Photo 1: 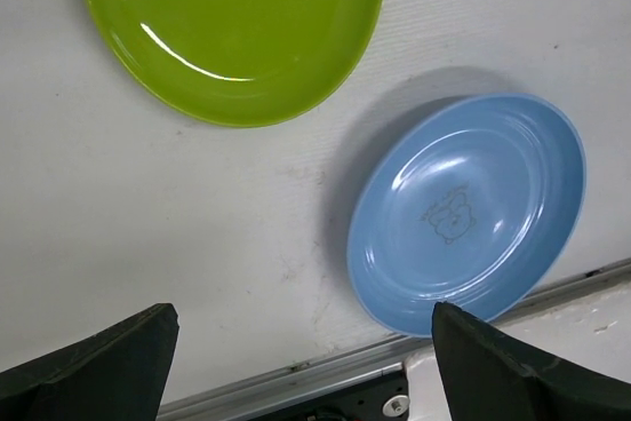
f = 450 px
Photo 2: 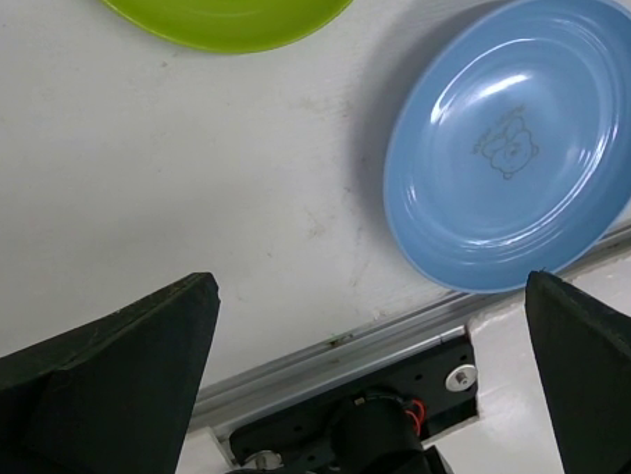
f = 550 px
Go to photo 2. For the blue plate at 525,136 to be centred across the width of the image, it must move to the left.
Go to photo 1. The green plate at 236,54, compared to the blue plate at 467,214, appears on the left side in the image.
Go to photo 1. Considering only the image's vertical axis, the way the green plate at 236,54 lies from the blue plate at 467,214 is up.
